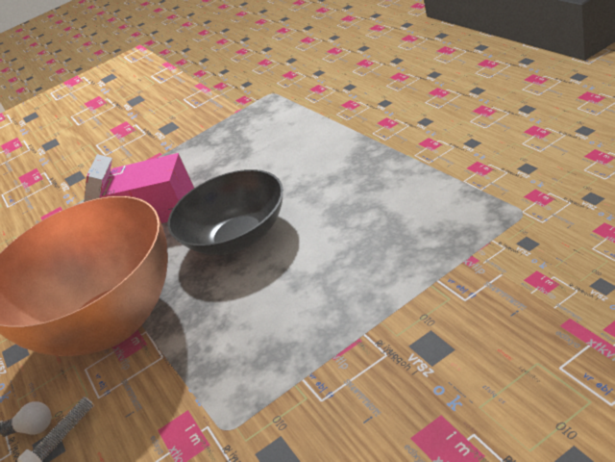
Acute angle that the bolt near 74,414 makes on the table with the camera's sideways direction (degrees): 55
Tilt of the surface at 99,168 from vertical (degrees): 58
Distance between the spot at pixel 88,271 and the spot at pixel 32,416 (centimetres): 23.5
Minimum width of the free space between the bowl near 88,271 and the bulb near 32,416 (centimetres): 5.3
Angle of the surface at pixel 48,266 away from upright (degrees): 26
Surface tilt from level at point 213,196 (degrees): 57
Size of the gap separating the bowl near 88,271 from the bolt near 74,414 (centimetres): 5.1
